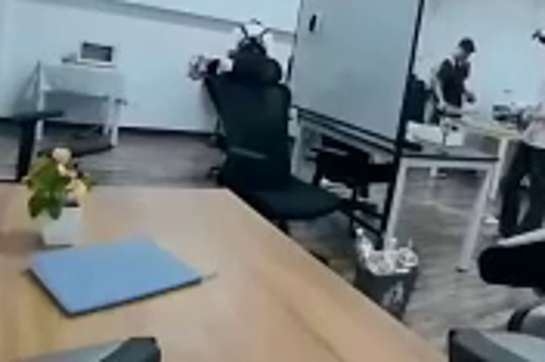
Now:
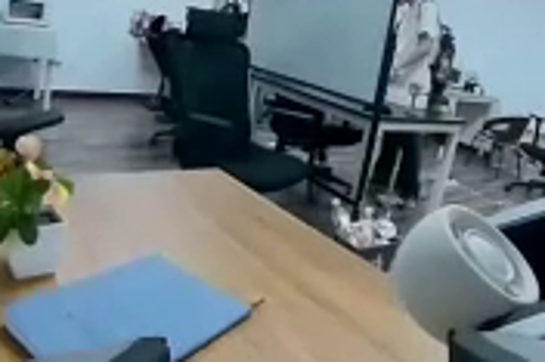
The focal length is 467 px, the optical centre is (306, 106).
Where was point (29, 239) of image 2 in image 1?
[54, 216]
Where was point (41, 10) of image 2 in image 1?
[111, 53]
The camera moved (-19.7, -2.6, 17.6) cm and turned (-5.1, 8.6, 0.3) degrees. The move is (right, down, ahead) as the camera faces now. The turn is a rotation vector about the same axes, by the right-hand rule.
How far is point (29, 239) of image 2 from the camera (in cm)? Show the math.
Same point in image 1: (54, 216)
Lens distortion: too large to triangulate
Estimated depth: about 44.0 cm
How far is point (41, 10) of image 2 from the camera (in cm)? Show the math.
Same point in image 1: (111, 53)
Lens distortion: too large to triangulate
Estimated depth: about 411.7 cm
